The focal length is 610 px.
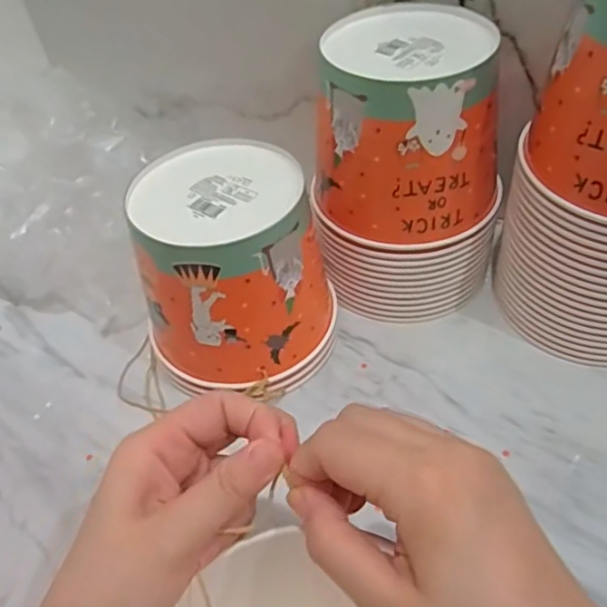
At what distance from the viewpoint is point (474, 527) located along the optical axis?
214 mm

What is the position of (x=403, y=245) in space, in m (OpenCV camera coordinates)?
(0.081, -0.047, 0.489)

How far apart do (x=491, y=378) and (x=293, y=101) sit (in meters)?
0.33

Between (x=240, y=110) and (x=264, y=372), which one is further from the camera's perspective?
(x=240, y=110)

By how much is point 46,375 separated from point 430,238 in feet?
1.14

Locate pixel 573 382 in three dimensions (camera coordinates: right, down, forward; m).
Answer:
(0.216, 0.064, 0.481)

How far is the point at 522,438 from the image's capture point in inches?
17.97

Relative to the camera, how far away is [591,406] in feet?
1.53

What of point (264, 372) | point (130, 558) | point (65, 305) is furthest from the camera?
point (65, 305)

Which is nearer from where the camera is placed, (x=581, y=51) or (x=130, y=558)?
(x=130, y=558)

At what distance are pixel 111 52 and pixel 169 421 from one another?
1.576 feet

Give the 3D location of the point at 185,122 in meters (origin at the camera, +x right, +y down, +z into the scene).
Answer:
(-0.125, -0.192, 0.645)

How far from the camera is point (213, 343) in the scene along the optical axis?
0.45 m

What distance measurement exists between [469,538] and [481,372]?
0.966 feet

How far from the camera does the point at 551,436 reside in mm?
455

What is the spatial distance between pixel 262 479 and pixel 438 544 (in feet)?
0.28

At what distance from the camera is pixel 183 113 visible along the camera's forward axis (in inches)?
25.26

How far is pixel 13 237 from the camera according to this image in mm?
520

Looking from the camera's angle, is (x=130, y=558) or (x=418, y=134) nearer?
(x=130, y=558)

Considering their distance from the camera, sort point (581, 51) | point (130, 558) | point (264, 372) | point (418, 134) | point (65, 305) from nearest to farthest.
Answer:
point (130, 558), point (581, 51), point (418, 134), point (264, 372), point (65, 305)

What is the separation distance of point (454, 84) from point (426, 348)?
0.22m

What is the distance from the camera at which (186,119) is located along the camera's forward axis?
643mm

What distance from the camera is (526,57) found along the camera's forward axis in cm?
50.2
